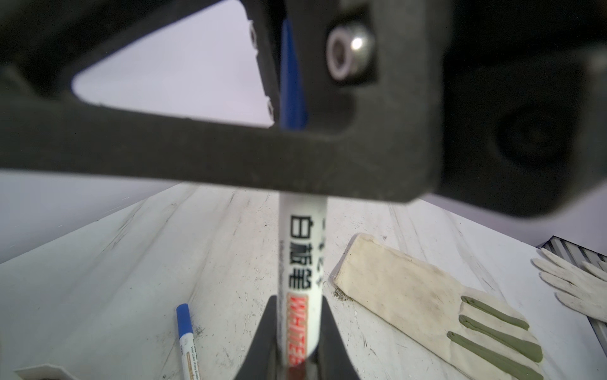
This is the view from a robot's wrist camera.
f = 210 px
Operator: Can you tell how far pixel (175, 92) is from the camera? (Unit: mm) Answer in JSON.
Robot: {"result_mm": 403}
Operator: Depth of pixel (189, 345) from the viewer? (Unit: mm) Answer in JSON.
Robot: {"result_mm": 224}
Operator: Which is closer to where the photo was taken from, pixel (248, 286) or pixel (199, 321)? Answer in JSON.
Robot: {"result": "pixel (199, 321)"}
